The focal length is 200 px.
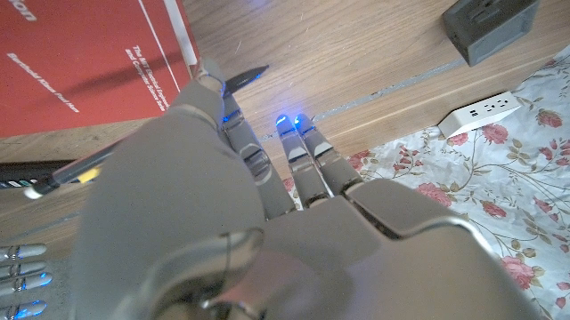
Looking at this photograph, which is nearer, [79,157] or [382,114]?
[79,157]

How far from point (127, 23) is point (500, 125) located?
2.600 ft

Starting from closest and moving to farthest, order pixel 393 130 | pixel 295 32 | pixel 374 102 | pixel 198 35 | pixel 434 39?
pixel 198 35 < pixel 295 32 < pixel 434 39 < pixel 374 102 < pixel 393 130

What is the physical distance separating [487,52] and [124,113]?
1.318 ft

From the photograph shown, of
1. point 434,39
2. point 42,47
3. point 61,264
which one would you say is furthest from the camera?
point 61,264

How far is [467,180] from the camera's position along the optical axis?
490mm

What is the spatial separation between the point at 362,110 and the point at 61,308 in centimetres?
106.1

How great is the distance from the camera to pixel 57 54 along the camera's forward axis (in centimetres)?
13.4

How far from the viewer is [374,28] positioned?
9.00 inches

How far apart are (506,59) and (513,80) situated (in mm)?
140

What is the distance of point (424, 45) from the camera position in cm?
27.5

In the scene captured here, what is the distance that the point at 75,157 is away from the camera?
280 mm

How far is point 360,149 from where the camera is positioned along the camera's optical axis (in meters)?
0.564

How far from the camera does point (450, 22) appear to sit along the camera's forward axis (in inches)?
9.26

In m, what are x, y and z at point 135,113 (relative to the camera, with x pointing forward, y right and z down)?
(0.193, -0.140, -0.046)

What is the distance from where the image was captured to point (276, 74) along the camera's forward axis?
0.810 feet

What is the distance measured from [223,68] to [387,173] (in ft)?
1.591

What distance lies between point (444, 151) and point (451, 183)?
9.2 cm

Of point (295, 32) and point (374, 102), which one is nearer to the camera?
point (295, 32)

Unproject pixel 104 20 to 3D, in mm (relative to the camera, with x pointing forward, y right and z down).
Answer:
(124, -110, -82)

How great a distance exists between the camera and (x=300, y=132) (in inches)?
6.07

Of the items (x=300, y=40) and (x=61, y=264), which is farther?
(x=61, y=264)

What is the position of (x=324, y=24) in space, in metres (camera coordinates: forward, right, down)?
(0.207, 0.046, -0.134)
